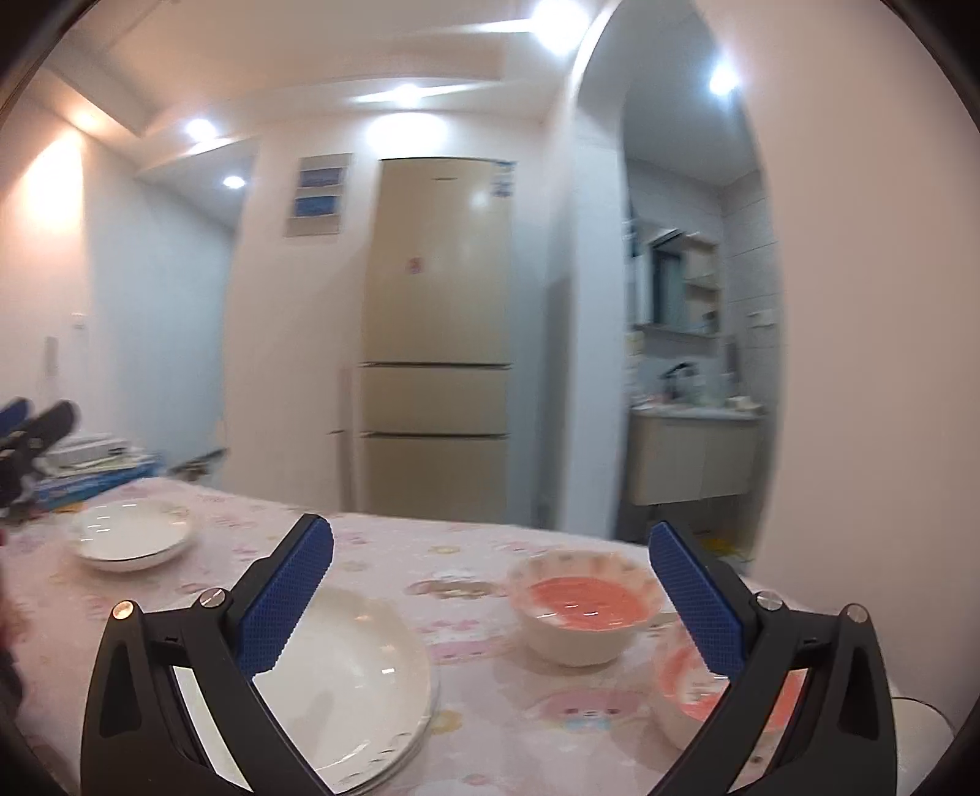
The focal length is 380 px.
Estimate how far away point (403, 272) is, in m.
1.254
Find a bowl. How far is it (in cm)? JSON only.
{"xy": [580, 604], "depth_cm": 29.5}
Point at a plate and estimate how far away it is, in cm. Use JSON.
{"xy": [352, 689], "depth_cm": 18.7}
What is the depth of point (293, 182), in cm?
160.5
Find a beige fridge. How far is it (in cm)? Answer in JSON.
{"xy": [437, 346], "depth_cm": 129.0}
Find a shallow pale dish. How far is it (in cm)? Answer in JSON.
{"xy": [556, 642], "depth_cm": 21.2}
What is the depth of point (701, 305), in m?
1.904
